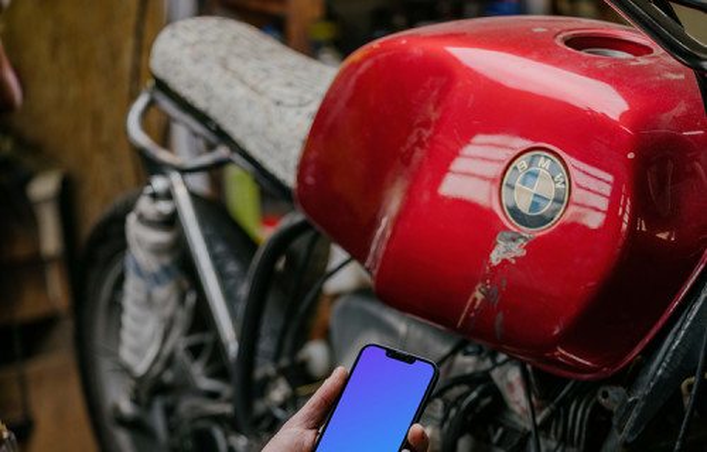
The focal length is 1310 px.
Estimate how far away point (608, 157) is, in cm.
116.8
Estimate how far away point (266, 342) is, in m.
1.831
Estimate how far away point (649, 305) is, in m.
1.205
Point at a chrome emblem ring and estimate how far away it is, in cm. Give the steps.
Position in the image: (535, 191)
Edges: (526, 229), (543, 151)
Size in pixels = √((543 - 526)² + (229 - 151)²) = 80 px
Real size ≈ 7.3 cm
Depth = focal length · real size / size in pixels = 1310 · 7.3 / 80 = 119.5 cm
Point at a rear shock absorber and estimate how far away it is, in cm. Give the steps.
Position in the image: (150, 278)
Edges: (140, 377), (160, 177)
Size in pixels = √((160 - 140)² + (377 - 177)²) = 201 px
Real size ≈ 29.1 cm
Depth = focal length · real size / size in pixels = 1310 · 29.1 / 201 = 189.7 cm
